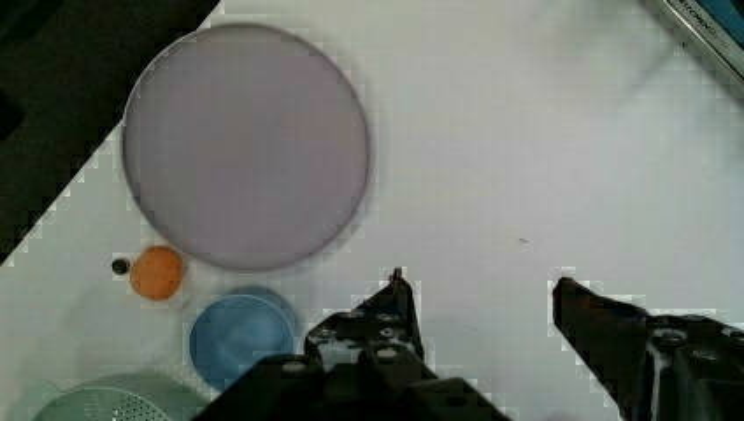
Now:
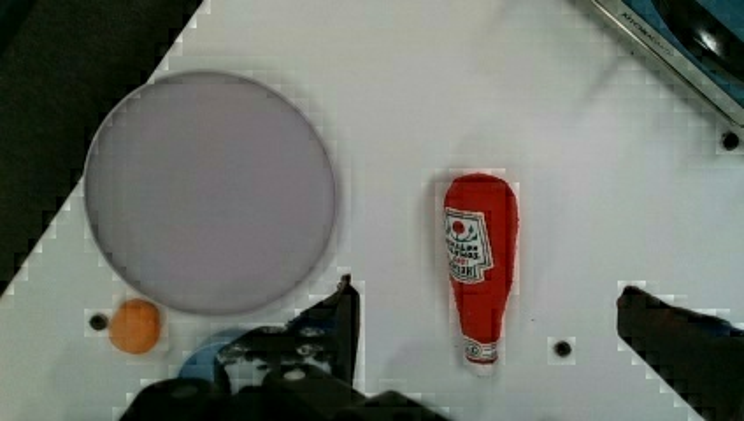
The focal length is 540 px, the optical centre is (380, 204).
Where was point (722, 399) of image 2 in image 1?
on the gripper
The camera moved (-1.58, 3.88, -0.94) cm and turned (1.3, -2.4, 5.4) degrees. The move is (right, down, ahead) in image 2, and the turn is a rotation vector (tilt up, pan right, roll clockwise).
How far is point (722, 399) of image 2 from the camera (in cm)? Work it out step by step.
Same point in image 1: it moves with the camera, so can't triangulate
Depth by eye ≈ 12.0 cm
